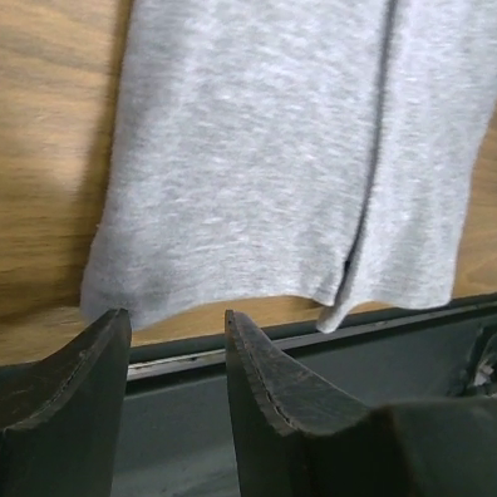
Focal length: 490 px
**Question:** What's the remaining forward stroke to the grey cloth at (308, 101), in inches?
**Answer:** 3.0 in

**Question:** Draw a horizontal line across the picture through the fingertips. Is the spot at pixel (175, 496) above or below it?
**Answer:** below

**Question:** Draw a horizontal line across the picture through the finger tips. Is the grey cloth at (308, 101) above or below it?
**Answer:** above

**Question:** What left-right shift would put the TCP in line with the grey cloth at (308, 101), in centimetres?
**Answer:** right: 4.7 cm

